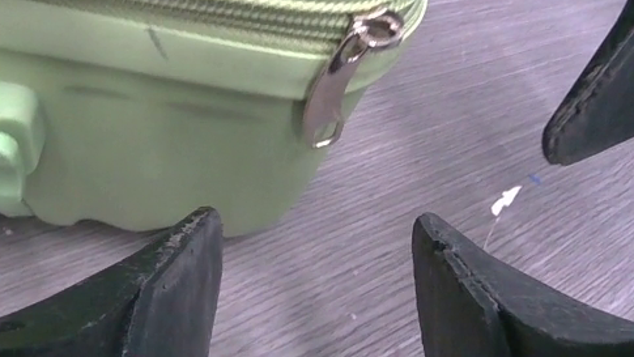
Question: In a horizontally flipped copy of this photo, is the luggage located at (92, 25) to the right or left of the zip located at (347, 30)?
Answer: right

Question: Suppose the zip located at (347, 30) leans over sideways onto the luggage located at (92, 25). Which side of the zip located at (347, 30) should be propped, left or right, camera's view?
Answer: left

